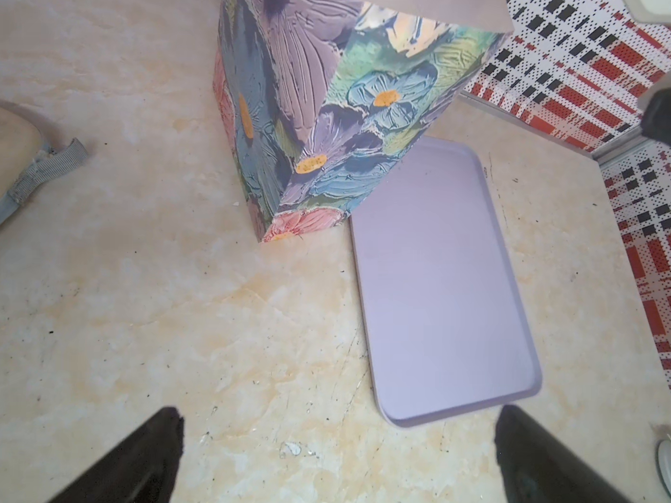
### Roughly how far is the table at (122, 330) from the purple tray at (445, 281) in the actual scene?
Approximately 38.0 centimetres

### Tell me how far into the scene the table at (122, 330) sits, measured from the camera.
Approximately 29.6 centimetres

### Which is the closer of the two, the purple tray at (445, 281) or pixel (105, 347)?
Pixel (105, 347)

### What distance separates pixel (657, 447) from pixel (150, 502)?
Approximately 74.2 centimetres

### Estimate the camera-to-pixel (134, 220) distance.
Approximately 32.8 centimetres

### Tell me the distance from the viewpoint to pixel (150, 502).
Approximately 8.7 centimetres

